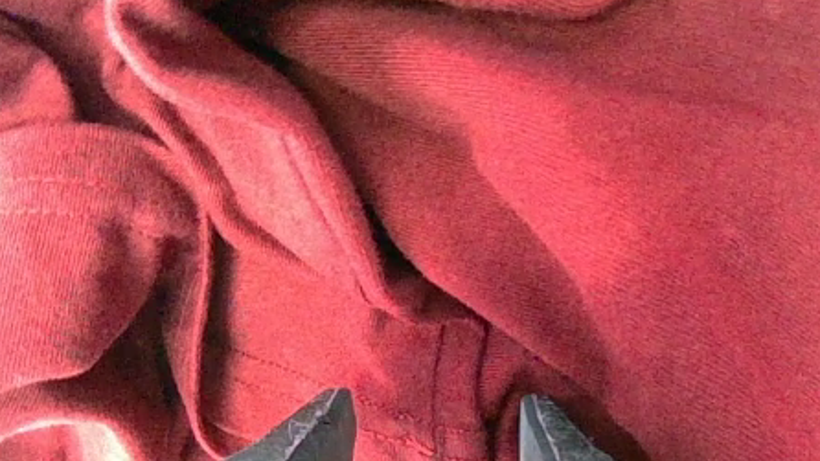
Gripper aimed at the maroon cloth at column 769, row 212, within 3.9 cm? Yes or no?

No

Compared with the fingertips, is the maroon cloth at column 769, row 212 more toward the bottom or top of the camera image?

Top

